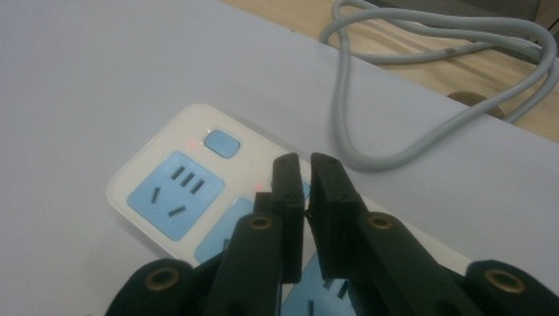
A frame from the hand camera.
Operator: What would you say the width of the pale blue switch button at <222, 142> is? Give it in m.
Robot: 0.011 m.
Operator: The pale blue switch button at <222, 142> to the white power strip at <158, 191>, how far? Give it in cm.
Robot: 3.8 cm.
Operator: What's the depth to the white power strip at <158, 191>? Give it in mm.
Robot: 134 mm.
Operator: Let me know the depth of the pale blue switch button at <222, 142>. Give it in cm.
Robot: 14.7 cm.
